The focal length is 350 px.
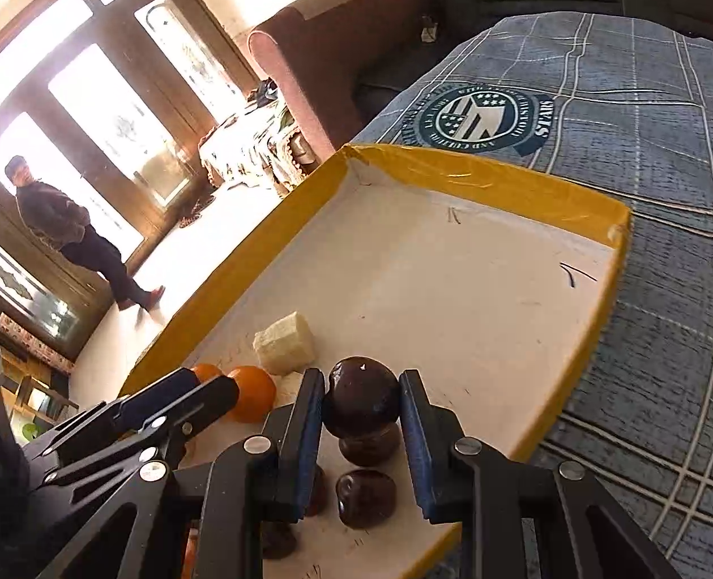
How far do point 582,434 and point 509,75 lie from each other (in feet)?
1.198

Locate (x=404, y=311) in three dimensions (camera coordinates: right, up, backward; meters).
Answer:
(0.028, -0.013, -0.204)

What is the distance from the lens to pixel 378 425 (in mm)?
106

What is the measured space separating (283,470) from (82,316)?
3340 mm

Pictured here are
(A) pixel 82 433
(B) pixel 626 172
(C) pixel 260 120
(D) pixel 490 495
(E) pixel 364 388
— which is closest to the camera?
(D) pixel 490 495

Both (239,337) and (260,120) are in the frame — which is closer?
(239,337)

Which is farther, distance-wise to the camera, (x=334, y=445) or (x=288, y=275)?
(x=288, y=275)

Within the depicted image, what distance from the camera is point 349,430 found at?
10.6cm

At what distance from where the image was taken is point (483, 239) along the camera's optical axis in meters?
0.208

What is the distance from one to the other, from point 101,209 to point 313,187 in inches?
115.68

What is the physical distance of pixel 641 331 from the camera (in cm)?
13.2

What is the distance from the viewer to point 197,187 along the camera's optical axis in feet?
9.152

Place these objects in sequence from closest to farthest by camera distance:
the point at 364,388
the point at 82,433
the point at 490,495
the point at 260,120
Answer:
the point at 490,495
the point at 364,388
the point at 82,433
the point at 260,120

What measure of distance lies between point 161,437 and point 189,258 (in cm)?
230.5

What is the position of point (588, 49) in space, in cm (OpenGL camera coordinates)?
(28.7, 29.7, -27.9)

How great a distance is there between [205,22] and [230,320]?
11.028ft

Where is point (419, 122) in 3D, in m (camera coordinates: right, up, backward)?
(0.064, 0.168, -0.317)

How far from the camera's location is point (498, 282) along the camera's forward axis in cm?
18.6

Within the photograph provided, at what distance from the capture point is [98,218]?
7.458ft

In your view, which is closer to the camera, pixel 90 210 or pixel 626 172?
pixel 626 172

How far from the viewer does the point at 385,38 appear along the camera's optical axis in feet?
3.834

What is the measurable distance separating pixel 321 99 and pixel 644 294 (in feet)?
4.231

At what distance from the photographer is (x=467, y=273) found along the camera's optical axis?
0.200 meters
